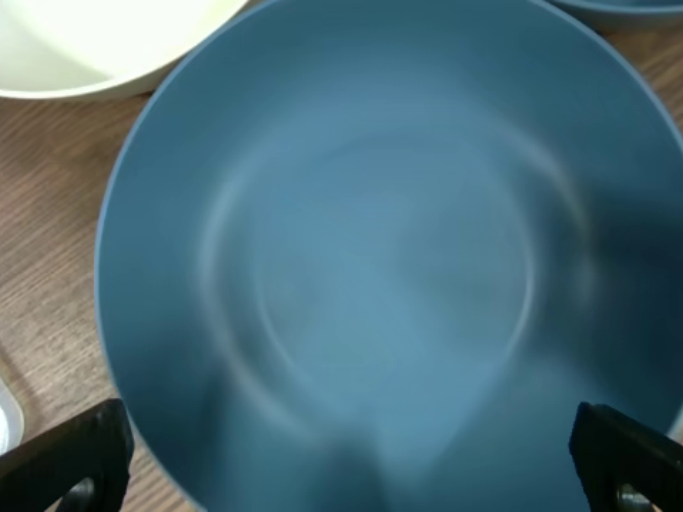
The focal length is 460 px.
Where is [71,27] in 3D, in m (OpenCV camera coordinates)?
(-0.119, -0.101, 0.208)

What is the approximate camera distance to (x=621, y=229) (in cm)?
16.5

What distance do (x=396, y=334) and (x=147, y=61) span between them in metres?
0.16

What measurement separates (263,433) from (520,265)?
124 mm

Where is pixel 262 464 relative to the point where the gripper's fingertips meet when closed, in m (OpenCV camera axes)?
(-0.034, 0.045, 0.083)

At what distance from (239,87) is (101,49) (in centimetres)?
8.4

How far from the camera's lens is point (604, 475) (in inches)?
3.25

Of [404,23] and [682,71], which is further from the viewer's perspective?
[682,71]

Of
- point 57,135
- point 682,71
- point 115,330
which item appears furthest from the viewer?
point 57,135

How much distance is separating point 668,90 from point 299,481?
217 millimetres

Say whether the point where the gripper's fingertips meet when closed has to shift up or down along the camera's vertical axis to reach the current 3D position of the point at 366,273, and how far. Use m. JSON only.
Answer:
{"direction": "up", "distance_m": 0.027}

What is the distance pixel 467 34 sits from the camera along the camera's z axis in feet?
0.52

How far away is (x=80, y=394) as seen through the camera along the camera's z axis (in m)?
0.21

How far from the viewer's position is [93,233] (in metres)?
0.21

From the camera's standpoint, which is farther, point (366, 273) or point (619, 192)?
point (366, 273)

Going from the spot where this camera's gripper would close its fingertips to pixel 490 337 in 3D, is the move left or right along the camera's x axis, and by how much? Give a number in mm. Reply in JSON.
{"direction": "right", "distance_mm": 58}

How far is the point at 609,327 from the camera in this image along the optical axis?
17.0 cm

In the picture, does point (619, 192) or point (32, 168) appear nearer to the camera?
point (619, 192)

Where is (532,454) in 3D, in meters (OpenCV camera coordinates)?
(0.074, 0.077, 0.174)

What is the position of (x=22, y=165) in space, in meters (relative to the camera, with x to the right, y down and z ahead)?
(-0.144, -0.041, 0.213)

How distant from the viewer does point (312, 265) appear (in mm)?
196

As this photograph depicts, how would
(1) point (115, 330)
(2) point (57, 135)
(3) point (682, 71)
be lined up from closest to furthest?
(1) point (115, 330), (3) point (682, 71), (2) point (57, 135)

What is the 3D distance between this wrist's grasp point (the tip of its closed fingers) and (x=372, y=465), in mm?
108

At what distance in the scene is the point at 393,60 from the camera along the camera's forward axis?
0.572 ft

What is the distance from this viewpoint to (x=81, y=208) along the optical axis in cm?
21.0

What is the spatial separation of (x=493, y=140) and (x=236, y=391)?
0.477ft

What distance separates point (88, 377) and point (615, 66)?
0.24 m
